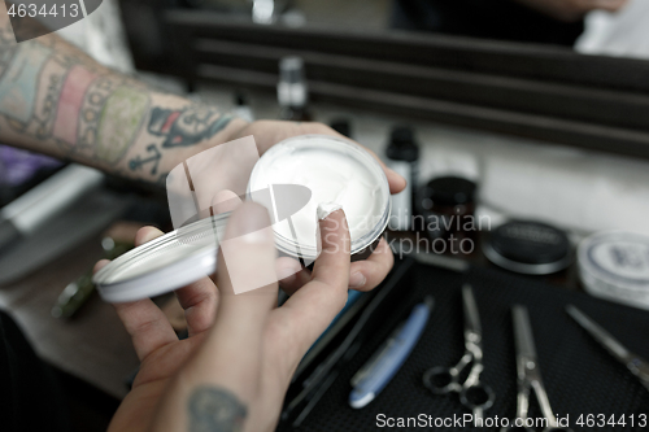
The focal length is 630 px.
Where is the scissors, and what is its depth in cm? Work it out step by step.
Position in the image: (473, 356)
Opposite edges: (469, 286), (475, 424)
Size in pixels = √((475 - 469)² + (424 - 286)²) = 138 px
Physical size ≈ 14.0 cm
Distance = focal length · physical size / size in pixels = 630 · 14.0 / 138 = 63.9 cm
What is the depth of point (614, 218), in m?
0.834
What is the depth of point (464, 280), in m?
0.774
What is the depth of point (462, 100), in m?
0.843
